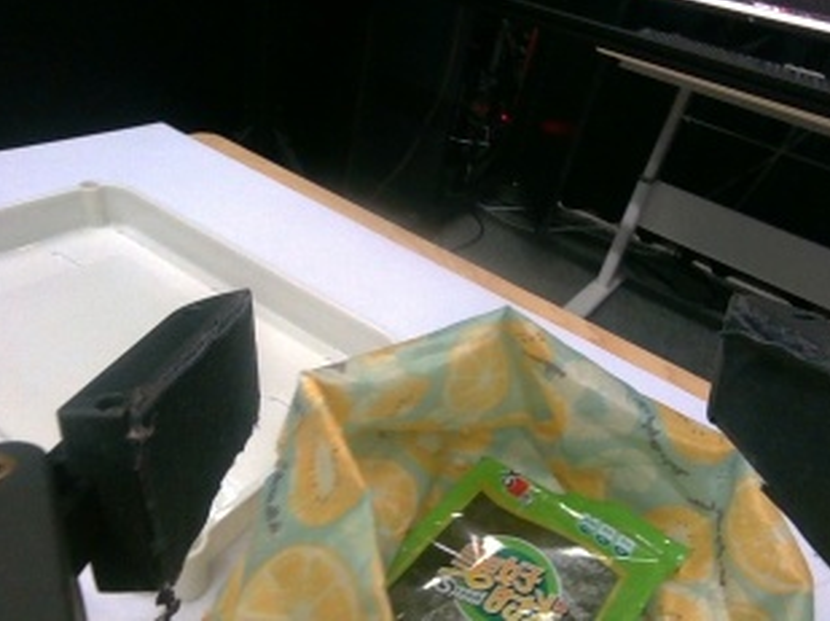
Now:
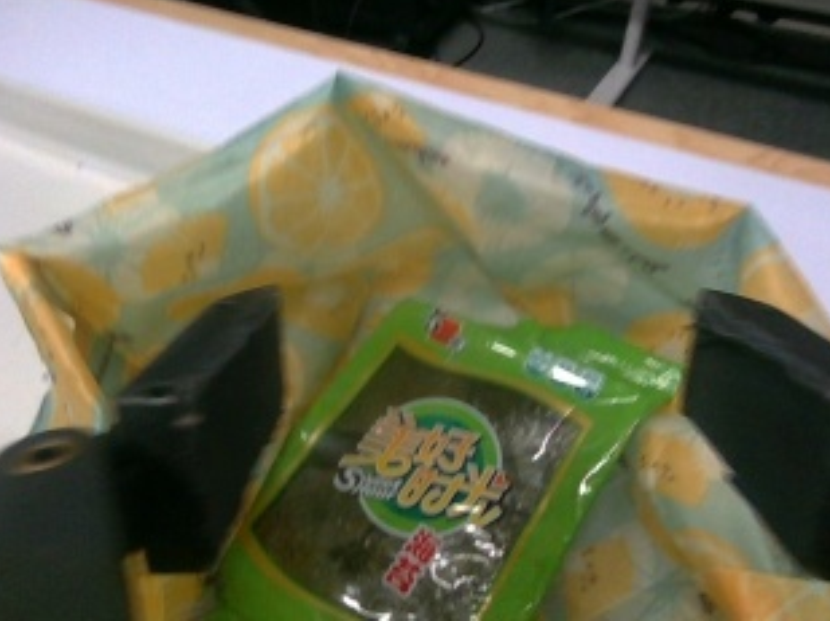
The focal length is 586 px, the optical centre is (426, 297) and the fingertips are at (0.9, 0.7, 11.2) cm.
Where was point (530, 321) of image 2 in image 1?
[574, 492]
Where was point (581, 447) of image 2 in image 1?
[619, 591]
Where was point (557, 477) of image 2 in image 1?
[602, 610]
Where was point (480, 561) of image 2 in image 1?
out of view
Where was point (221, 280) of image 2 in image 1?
[405, 420]
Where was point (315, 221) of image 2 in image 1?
[470, 394]
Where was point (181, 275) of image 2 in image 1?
[389, 412]
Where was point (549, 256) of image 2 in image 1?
[606, 449]
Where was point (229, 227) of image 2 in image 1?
[429, 388]
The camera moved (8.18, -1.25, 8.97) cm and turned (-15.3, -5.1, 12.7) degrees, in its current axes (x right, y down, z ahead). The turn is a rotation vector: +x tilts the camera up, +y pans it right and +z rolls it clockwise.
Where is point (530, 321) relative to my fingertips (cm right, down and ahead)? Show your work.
In image 1: (574, 492)
Lens distortion: small
Without the rotation = (574, 492) rotated by (15.3, 5.1, -12.7) degrees = (645, 291)
Shift in x = 645 − 530 = 115 px
Pixels from centre = 645 − 426 = 219 px
Depth = (focal length × move right − pixels from centre × move ahead) ÷ shift = (586 × 8.18 − 219 × 8.97) ÷ 115 = (4793.48 − 1964.43) ÷ 115 = 2829.05 ÷ 115 = 24.6 cm
Right of the camera = (x − centre x) × depth ÷ focal length = (530 − 426) × 24.6 ÷ 586 = 4.4 cm
Down from the camera = (y − centre y) × depth ÷ focal length = (321 − 297) × 24.6 ÷ 586 = 1.0 cm
From the fingertips = (right, down, depth) − fingertips = (4.4, 1.0, 24.6) − (0.9, 0.7, 11.2) = (3.5, 0.3, 13.4) cm
Between the fingers? no
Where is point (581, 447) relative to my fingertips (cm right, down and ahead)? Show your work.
In image 1: (619, 591)
Lens distortion: small
Without the rotation = (619, 591) rotated by (15.3, 5.1, -12.7) degrees = (701, 371)
Shift in x = 701 − 581 = 120 px
Pixels from centre = 701 − 426 = 275 px
Depth = (focal length × move right − pixels from centre × move ahead) ÷ shift = (586 × 8.18 − 275 × 8.97) ÷ 120 = (4793.48 − 2466.75) ÷ 120 = 2326.73 ÷ 120 = 19.4 cm
Right of the camera = (x − centre x) × depth ÷ focal length = (581 − 426) × 19.4 ÷ 586 = 5.1 cm
Down from the camera = (y − centre y) × depth ÷ focal length = (447 − 297) × 19.4 ÷ 586 = 5.0 cm
From the fingertips = (right, down, depth) − fingertips = (5.1, 5.0, 19.4) − (0.9, 0.7, 11.2) = (4.2, 4.3, 8.2) cm
Between the fingers? no
